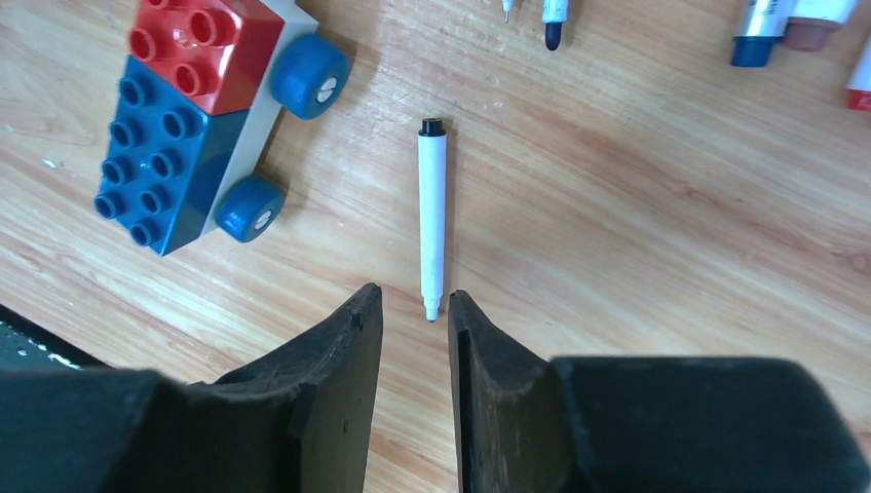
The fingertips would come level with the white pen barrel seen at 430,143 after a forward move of 4.3cm.
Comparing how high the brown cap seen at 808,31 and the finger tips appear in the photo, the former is higher.
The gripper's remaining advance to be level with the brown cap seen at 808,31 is 3.2cm.
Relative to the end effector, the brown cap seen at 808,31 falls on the right.
